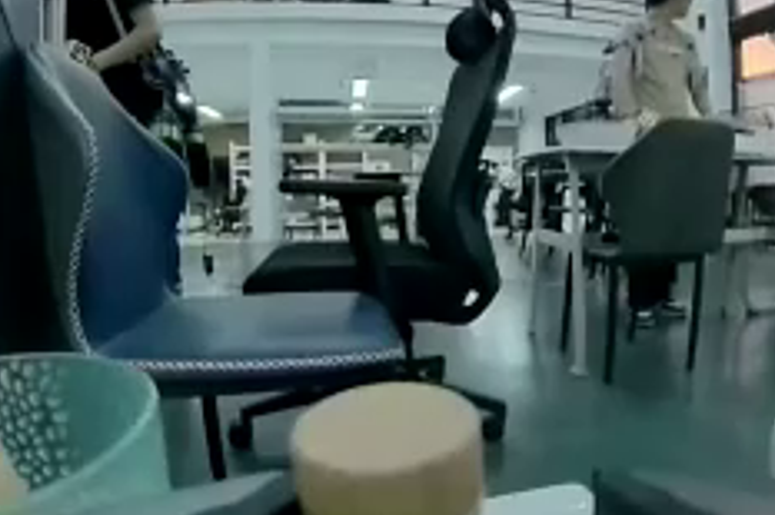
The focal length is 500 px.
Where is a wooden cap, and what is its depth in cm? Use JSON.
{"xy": [384, 460], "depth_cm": 6.9}
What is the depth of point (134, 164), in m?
0.68
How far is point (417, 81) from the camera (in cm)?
538.9
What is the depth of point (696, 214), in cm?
135.4
